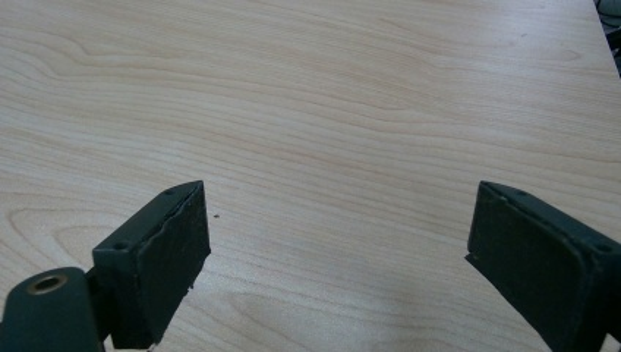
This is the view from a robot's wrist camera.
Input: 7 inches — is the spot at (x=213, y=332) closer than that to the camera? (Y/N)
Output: Y
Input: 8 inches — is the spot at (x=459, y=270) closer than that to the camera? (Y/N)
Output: Y
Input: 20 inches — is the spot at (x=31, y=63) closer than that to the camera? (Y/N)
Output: Y
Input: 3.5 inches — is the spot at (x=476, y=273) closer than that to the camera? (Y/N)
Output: N
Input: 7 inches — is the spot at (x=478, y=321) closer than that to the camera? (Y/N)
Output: Y
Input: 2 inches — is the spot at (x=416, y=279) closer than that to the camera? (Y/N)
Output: N
